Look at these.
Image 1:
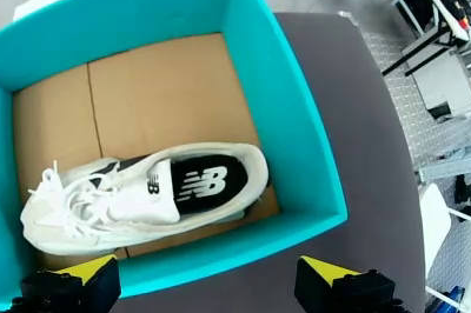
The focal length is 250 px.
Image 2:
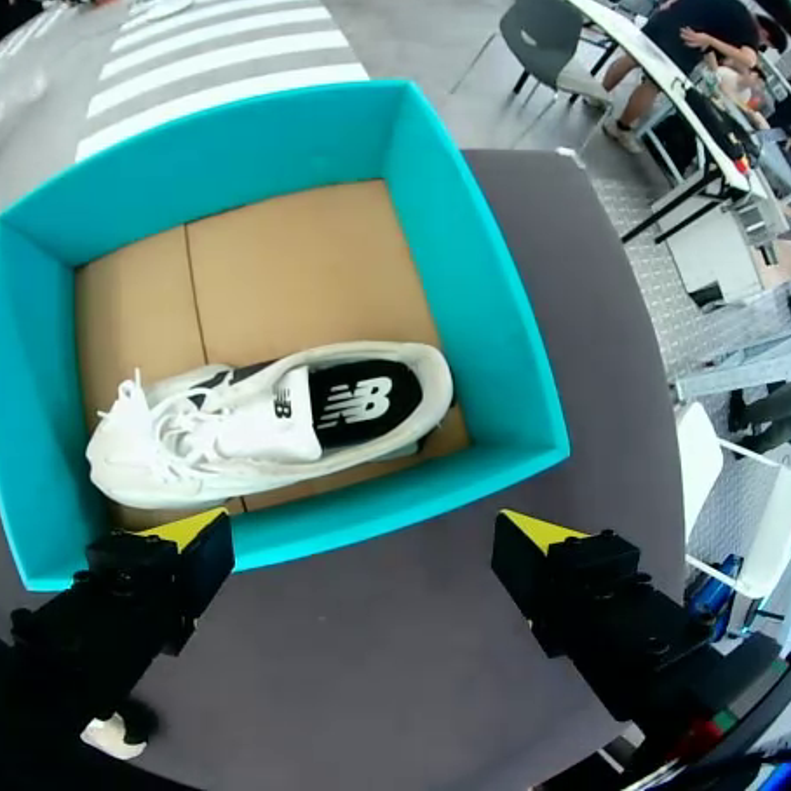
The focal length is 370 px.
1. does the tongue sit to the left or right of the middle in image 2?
left
